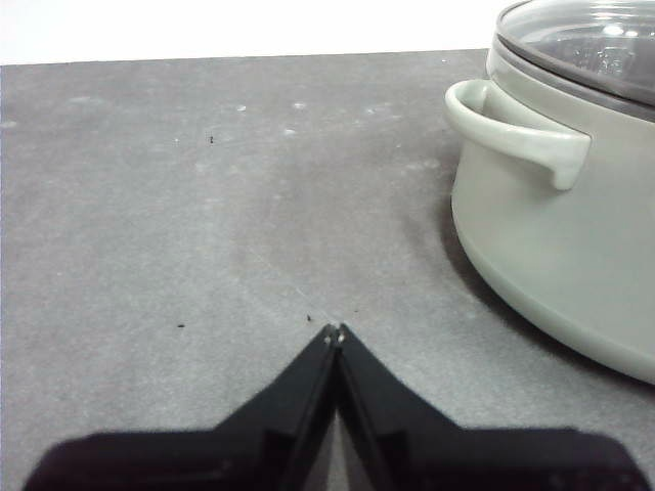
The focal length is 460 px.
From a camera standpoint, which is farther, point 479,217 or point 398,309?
point 398,309

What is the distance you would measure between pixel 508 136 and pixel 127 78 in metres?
0.571

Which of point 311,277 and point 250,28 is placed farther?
point 250,28

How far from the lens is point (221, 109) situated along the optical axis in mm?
524

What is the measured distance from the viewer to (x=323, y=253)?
1.043ft

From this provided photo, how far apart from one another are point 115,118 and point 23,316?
29.9cm

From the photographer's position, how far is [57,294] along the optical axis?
0.282m

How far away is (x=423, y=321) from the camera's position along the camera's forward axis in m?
0.268

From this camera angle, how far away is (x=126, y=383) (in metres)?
0.233

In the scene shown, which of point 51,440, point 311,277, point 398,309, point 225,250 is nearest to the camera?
point 51,440

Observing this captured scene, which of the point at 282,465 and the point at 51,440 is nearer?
the point at 282,465

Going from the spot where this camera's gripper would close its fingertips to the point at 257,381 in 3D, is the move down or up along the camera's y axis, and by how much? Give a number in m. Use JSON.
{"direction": "down", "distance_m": 0.041}

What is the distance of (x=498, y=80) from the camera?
0.226 metres

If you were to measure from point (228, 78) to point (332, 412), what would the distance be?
0.573 m

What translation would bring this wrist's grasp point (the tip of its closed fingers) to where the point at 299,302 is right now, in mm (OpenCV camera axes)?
(-21, 7, 146)

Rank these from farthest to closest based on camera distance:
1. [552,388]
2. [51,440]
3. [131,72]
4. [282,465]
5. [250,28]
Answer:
[250,28]
[131,72]
[552,388]
[51,440]
[282,465]

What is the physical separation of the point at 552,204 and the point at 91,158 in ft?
1.281

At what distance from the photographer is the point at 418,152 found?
0.442 m

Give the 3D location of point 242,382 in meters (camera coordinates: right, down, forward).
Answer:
(-0.047, 0.068, 0.234)

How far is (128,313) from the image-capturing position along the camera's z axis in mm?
270

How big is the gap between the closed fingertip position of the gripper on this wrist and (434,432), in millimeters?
76

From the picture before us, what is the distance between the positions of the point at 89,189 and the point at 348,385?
1.171ft

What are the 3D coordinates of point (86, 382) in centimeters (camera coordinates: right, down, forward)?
(-12.4, 6.8, 23.3)

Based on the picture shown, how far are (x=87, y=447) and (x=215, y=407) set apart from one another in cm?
17.8

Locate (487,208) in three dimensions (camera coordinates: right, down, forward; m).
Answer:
(0.080, -0.020, 0.245)

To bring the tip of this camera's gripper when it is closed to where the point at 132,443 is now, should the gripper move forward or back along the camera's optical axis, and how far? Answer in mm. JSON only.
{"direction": "back", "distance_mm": 77}

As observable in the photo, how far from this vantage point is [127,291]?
0.936 feet
